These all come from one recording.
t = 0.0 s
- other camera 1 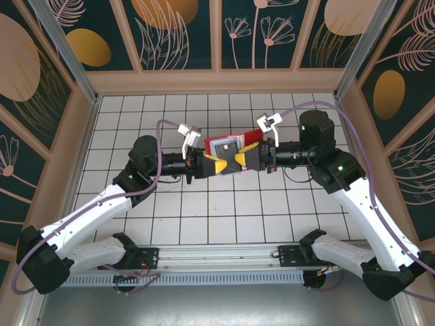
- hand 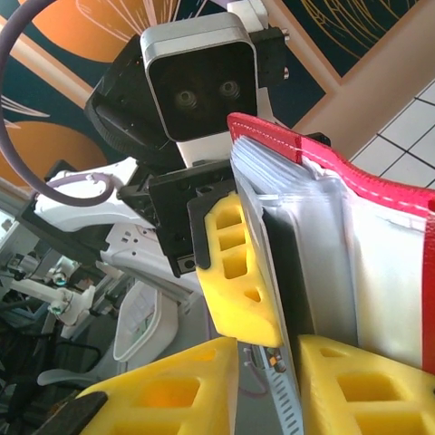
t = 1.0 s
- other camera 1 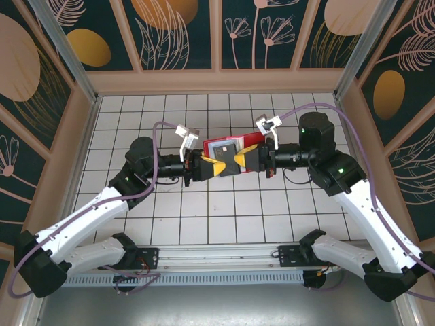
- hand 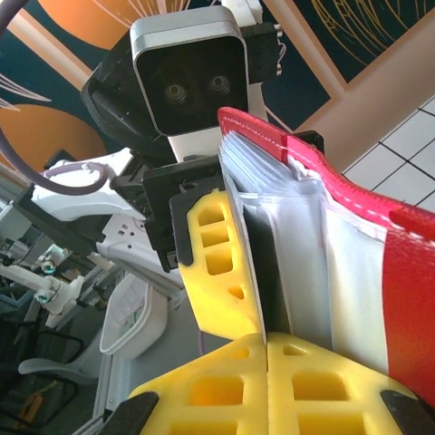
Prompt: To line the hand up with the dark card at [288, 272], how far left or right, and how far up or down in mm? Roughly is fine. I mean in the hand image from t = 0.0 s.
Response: right: 5 millimeters; up: 21 millimeters

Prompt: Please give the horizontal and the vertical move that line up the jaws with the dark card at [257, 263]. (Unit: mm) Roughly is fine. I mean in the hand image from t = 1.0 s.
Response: left: 2 millimeters; up: 23 millimeters

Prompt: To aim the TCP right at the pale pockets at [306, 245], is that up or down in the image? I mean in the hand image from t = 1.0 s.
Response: up

